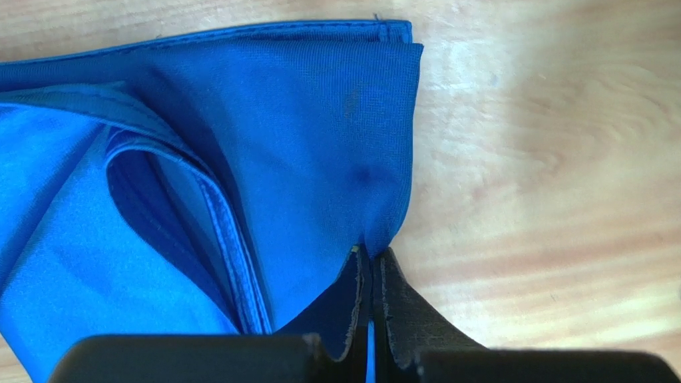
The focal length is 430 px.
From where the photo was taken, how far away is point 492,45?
0.419ft

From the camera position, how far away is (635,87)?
0.438 ft

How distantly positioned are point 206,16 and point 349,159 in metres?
0.057

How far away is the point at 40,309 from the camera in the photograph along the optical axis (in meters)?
0.164

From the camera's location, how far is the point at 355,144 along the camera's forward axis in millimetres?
136

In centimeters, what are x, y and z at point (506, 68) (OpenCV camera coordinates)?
(5.1, -3.8, 13.1)

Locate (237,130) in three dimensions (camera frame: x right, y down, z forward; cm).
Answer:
(-3.1, -1.9, 13.6)

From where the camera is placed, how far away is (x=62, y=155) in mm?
138

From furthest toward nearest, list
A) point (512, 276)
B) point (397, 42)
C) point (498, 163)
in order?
point (512, 276)
point (498, 163)
point (397, 42)

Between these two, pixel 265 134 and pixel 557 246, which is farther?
pixel 557 246

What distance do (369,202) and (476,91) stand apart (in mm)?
49

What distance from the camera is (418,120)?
0.138 metres

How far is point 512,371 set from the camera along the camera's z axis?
0.100ft

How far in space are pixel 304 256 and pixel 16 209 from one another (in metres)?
0.093

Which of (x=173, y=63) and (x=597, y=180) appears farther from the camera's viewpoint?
(x=597, y=180)

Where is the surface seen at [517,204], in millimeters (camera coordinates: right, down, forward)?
(64, 5, 152)

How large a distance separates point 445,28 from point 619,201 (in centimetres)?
9.3

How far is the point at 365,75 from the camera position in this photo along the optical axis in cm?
12.7

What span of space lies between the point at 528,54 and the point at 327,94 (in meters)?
0.063

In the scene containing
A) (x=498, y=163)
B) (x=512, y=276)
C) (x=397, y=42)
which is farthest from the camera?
(x=512, y=276)

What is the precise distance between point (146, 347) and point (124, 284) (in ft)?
0.463

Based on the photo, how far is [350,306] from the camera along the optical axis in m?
0.092

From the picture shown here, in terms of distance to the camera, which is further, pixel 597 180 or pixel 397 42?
pixel 597 180
